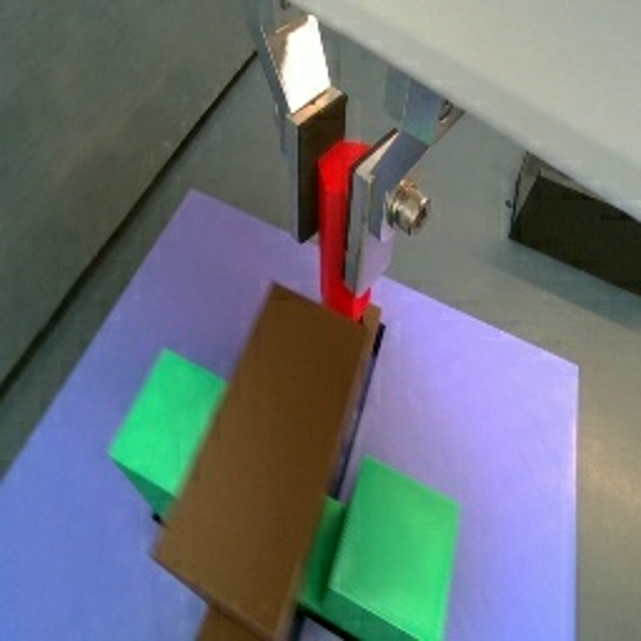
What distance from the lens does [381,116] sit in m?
0.373

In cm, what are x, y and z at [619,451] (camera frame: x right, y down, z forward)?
(19.0, 6.0, 24.0)

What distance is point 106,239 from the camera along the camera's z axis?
28.3 centimetres

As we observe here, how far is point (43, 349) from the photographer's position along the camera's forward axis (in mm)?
250

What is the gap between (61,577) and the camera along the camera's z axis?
0.487 ft

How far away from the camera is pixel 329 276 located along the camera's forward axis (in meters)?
0.157

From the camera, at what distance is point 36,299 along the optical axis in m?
0.248

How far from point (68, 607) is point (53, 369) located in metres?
0.136

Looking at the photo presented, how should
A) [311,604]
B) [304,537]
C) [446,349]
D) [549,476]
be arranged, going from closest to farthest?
[304,537]
[311,604]
[549,476]
[446,349]

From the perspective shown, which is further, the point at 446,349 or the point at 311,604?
the point at 446,349

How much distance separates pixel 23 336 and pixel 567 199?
36.9 centimetres

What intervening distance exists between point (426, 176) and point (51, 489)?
310mm

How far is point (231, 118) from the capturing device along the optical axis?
1.178 ft

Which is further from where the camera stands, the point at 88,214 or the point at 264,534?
the point at 88,214

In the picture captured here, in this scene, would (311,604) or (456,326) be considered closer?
(311,604)

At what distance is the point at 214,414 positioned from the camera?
9.6 centimetres

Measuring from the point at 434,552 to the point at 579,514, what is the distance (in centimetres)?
16.8

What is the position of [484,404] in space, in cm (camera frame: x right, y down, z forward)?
(8.3, 2.9, 18.9)

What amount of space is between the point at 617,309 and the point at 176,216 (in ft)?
1.030

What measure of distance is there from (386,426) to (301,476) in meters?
0.100

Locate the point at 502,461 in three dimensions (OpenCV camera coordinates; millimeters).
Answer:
(86, 47, 177)

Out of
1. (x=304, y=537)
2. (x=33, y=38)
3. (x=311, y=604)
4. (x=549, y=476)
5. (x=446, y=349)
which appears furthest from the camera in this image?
(x=33, y=38)

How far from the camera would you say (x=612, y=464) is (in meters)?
0.236
